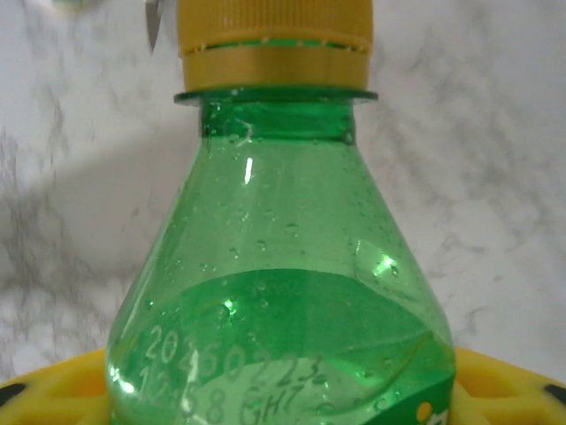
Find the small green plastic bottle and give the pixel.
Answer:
[283, 266]

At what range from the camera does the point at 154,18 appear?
35.5cm

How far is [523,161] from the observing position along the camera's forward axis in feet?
0.87

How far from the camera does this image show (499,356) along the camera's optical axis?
0.23 m

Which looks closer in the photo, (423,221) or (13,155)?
(423,221)

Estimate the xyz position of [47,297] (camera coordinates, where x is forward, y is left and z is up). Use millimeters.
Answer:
(276, 188, -65)

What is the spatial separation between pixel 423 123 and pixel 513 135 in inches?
2.71

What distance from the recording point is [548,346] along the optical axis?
224mm

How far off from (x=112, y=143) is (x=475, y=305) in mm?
324

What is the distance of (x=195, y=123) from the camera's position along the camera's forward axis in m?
0.31

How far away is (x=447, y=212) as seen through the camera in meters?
0.26

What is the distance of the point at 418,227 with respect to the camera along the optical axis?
0.26 meters

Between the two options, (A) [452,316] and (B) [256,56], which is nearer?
(B) [256,56]

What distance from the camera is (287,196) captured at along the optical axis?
0.07 m

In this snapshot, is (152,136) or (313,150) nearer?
(313,150)

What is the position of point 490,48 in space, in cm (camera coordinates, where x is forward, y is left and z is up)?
(30.0, -18.1, 14.5)

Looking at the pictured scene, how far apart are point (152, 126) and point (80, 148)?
71 millimetres

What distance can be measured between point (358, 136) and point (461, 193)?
0.298ft
